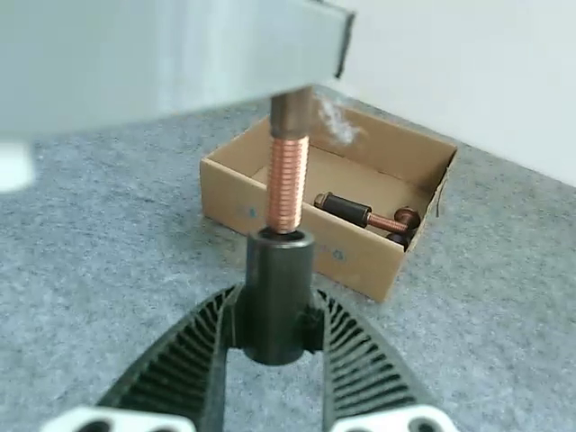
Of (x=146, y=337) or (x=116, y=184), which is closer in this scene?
(x=146, y=337)

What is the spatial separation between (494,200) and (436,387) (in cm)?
21.1

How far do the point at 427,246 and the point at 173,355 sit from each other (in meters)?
0.26

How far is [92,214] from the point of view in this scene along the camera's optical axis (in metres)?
0.30

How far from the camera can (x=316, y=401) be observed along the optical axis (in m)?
0.21

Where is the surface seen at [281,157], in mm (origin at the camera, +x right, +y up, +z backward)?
(-4, 14, -97)

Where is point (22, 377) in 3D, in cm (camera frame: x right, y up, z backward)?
(-14.1, -8.3, -20.7)

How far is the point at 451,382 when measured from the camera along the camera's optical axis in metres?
0.23

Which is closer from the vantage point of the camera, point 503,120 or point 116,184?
point 116,184

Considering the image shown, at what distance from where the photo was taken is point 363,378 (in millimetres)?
86

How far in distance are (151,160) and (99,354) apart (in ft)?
0.63

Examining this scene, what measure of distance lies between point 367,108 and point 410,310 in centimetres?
29.5

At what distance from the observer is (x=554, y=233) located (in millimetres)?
347

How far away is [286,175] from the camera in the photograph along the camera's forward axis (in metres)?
0.10

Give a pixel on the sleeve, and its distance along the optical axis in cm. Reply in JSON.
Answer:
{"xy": [279, 297], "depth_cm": 10.4}

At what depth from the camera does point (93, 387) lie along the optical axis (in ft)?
0.68

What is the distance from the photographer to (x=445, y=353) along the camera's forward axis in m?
0.25

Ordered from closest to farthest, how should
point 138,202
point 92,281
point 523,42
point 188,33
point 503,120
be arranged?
point 188,33 → point 92,281 → point 138,202 → point 523,42 → point 503,120
